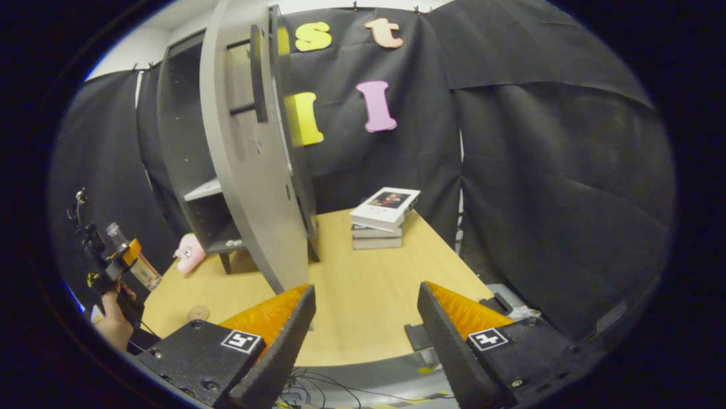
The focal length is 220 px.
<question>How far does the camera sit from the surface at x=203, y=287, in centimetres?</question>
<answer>51.3</answer>
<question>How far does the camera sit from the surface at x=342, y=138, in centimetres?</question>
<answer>100.0</answer>
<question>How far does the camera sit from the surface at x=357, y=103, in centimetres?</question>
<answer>96.2</answer>
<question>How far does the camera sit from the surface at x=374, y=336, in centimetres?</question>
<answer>36.4</answer>
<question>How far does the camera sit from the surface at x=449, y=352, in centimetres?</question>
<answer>7.1</answer>
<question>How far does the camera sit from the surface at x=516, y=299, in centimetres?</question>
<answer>84.6</answer>
